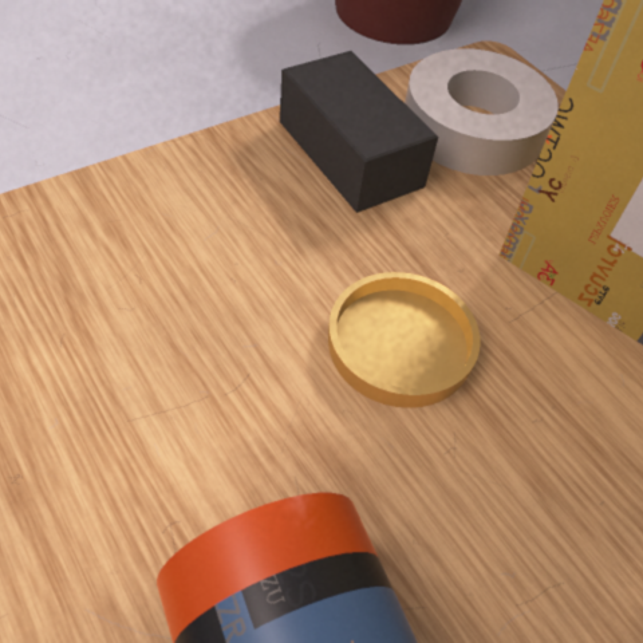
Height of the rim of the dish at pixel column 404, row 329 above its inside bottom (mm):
7
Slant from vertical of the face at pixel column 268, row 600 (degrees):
78
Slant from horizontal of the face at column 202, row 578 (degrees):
40
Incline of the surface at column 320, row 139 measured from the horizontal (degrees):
90
